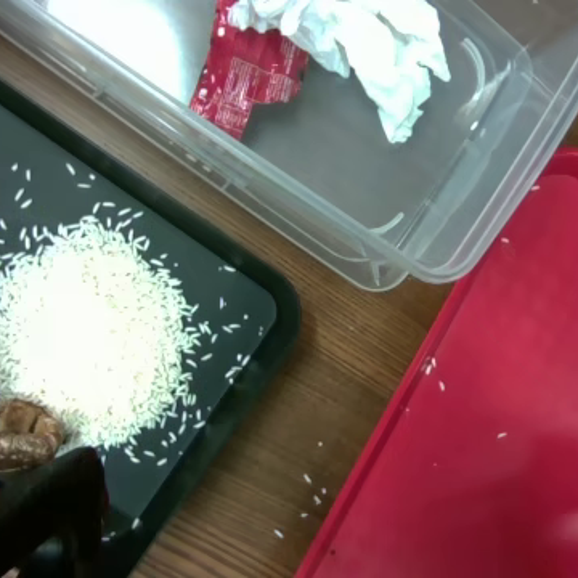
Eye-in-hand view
Reaching the white tissue at [373, 37] means the fingers travel 0.6 centimetres right, 7.1 centimetres up and 25.2 centimetres forward.
Depth-wise, along the approach, the red snack wrapper at [256, 63] lies in front of the fingers by 23.8 centimetres.
Measured left/right from the fingertips, the red snack wrapper at [256, 63] sits 5.8 centimetres left.
To line the gripper up with the small brown food scrap at [10, 435], it needs to move 17.2 centimetres left.
The approach-axis offset between the TCP and the small brown food scrap at [10, 435] is 12.5 centimetres.
In the wrist camera image, the vertical offset of the red snack wrapper at [256, 63] from the gripper's pointing line is 5.9 centimetres up.
